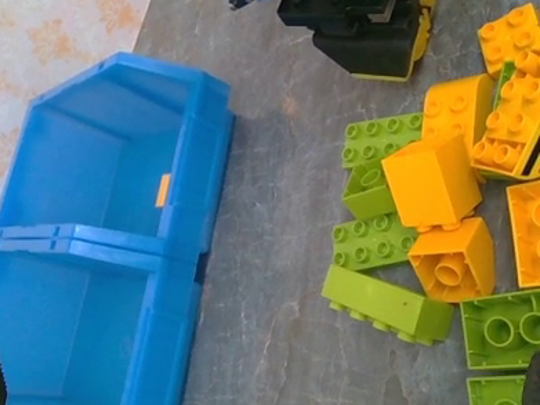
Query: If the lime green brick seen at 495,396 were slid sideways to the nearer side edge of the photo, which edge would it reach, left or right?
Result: right
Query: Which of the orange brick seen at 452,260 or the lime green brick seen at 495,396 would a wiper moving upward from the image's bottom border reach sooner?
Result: the lime green brick
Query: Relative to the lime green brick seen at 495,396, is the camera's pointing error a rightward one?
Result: no
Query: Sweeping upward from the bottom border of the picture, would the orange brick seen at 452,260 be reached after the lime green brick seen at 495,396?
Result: yes
